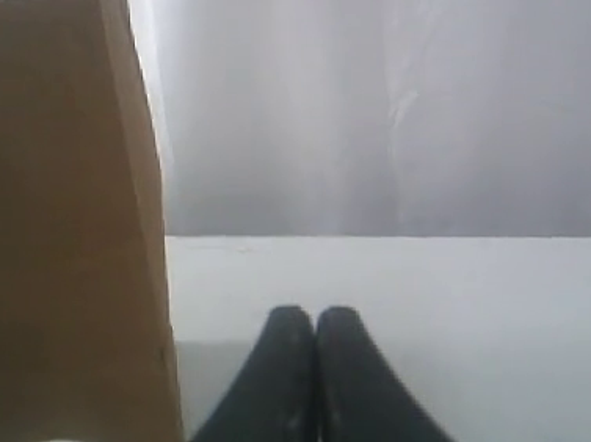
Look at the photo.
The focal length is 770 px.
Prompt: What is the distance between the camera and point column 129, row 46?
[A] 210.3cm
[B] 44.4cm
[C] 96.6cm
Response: [B]

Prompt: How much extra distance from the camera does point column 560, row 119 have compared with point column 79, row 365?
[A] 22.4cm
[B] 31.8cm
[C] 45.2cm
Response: [B]

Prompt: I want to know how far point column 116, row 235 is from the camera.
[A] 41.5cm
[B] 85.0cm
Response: [A]

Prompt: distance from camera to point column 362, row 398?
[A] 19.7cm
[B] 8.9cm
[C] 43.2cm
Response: [B]

